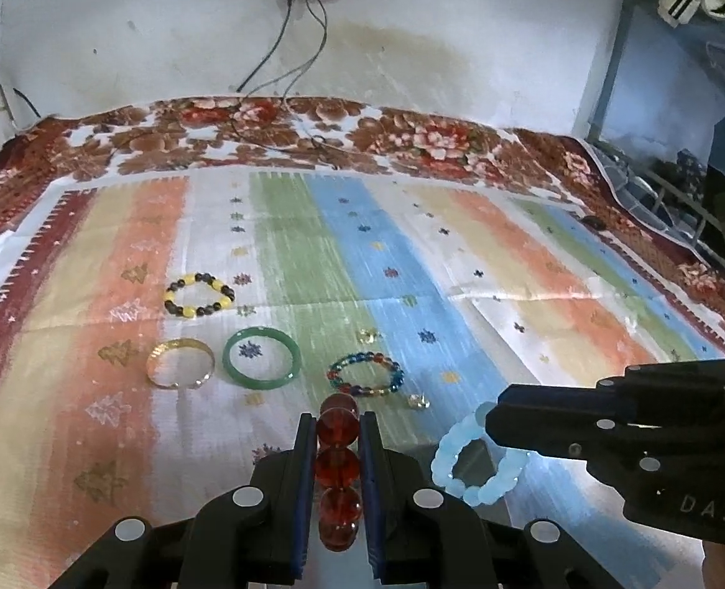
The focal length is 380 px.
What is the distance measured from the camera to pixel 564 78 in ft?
3.867

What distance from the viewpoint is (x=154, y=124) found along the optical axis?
85.1cm

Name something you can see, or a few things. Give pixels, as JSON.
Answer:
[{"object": "red bead bracelet", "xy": [338, 471]}]

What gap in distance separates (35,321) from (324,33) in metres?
1.065

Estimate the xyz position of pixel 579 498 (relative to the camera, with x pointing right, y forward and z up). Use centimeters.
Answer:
(19.3, 25.7, -16.9)

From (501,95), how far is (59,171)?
137.4cm

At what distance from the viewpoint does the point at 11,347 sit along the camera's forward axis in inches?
10.91

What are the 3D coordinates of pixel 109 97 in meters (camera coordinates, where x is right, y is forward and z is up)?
(-0.757, 0.873, 0.635)

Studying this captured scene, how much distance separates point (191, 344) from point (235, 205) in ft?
1.058

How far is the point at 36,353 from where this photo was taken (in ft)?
0.922

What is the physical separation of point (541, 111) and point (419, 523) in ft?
5.158

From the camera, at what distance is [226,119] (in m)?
0.941

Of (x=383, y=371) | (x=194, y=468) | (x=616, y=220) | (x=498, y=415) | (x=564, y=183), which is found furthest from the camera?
(x=564, y=183)

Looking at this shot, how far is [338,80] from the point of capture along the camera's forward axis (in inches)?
41.58

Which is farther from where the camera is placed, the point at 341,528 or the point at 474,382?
the point at 474,382

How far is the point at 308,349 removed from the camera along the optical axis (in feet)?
1.212

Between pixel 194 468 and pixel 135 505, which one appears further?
pixel 194 468

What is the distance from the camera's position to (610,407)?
122 mm
